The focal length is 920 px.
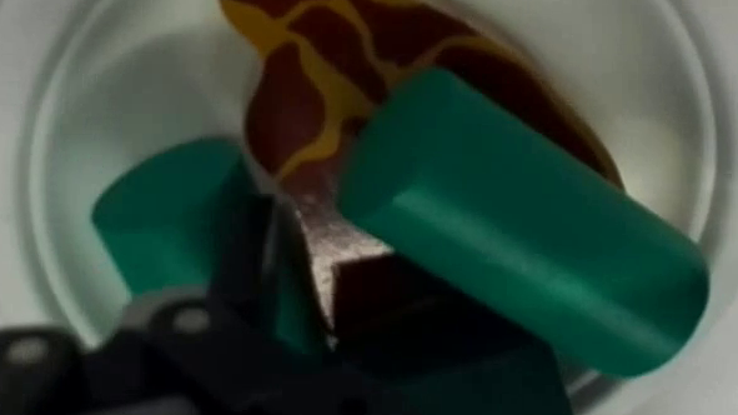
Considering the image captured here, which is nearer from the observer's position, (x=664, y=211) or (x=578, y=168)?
(x=578, y=168)

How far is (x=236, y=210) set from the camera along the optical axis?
0.527 feet

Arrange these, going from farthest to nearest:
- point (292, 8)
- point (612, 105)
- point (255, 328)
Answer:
point (612, 105), point (292, 8), point (255, 328)

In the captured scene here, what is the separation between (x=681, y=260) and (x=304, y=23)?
2.95 inches

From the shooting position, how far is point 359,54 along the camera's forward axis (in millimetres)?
154

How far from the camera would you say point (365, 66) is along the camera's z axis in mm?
155

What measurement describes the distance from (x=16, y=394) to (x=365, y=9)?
0.276 ft

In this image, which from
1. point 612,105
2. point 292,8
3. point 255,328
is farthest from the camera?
point 612,105

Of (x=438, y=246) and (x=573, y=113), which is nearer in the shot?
(x=438, y=246)

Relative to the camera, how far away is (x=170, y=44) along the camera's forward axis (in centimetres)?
16.4

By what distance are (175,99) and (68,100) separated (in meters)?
0.02

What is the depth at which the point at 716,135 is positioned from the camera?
185 millimetres

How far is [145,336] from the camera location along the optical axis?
114mm

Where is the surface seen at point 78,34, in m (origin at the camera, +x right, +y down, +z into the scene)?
(-0.052, -0.031, 0.160)

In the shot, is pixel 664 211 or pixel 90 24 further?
pixel 664 211

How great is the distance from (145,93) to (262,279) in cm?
5.5

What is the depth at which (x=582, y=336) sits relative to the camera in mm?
156

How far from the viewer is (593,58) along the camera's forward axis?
17.2 centimetres

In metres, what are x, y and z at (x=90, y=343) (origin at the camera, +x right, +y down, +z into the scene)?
(-0.058, 0.028, 0.192)

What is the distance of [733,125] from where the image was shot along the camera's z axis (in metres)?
0.18

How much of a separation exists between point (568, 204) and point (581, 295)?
1.5cm

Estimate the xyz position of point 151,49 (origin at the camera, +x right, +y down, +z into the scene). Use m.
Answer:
(-0.040, -0.029, 0.164)

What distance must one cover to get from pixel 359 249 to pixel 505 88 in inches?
1.53
